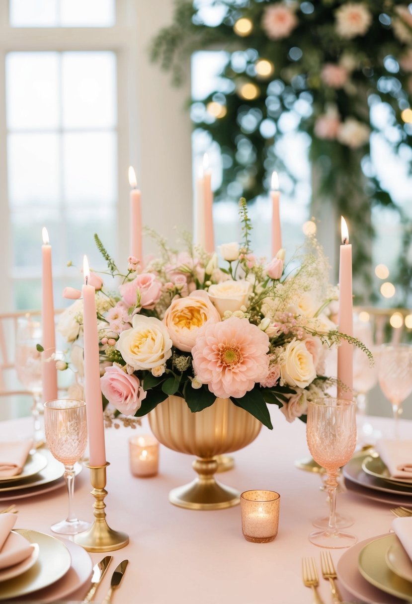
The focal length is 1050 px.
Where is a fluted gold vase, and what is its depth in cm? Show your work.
Pixel: (204, 446)
Edges: (182, 399), (211, 508)
Size in pixels = √((211 − 182)² + (508 − 399)²) = 113 px
Physical size ≈ 15.5 cm
Depth = focal length × physical size / size in pixels = 1050 × 15.5 / 113 = 144.0 cm
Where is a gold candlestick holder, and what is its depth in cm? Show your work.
Pixel: (100, 524)
Edges: (97, 466), (103, 551)
Size in pixels = √((103 − 97)² + (551 − 466)²) = 85 px
Physical size ≈ 10.7 cm
Depth = focal length × physical size / size in pixels = 1050 × 10.7 / 85 = 132.2 cm
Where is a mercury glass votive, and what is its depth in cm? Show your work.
Pixel: (260, 515)
Edges: (259, 542), (260, 490)
Size in pixels = √((260 − 259)² + (542 − 490)²) = 52 px
Physical size ≈ 6.6 cm
Depth = focal length × physical size / size in pixels = 1050 × 6.6 / 52 = 133.3 cm
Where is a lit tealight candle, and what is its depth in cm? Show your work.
Pixel: (143, 455)
Edges: (142, 436), (145, 476)
Size in pixels = √((145 − 142)² + (476 − 436)²) = 40 px
Physical size ≈ 6.0 cm
Depth = focal length × physical size / size in pixels = 1050 × 6.0 / 40 = 157.5 cm
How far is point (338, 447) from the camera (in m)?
1.310
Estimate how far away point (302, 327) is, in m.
1.410
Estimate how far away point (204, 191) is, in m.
1.626
